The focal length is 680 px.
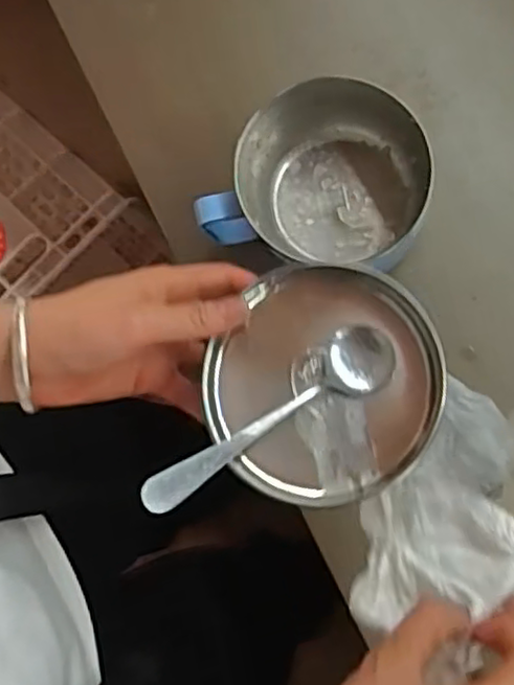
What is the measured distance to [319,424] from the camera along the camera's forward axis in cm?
40.2

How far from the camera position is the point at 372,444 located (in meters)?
0.40

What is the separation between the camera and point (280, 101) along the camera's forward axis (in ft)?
1.56

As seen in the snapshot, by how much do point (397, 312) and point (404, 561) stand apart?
13.6 cm

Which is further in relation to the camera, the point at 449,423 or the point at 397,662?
the point at 449,423

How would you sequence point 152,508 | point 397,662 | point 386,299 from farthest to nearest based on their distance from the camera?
point 386,299 > point 152,508 > point 397,662

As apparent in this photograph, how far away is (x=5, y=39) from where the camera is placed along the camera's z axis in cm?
181.4

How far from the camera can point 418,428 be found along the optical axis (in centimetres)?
38.5

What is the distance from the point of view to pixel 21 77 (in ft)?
6.24

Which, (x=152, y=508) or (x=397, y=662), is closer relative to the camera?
(x=397, y=662)

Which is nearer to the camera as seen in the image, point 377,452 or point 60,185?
point 377,452

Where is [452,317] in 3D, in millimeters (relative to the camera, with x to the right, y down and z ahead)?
(157, -21, 525)

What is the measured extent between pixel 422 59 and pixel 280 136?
0.511 feet

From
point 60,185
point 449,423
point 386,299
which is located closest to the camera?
point 386,299

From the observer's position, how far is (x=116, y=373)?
0.40 metres

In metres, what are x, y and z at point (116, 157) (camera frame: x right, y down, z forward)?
(-0.396, -0.550, 2.027)

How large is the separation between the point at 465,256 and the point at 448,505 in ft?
0.77

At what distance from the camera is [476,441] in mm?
506

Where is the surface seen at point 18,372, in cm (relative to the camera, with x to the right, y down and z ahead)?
(-11.5, 1.2, 36.5)

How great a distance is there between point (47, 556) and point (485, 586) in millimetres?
271

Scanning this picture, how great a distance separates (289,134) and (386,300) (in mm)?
191

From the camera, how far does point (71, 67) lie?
6.151ft

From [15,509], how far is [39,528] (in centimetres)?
7.8
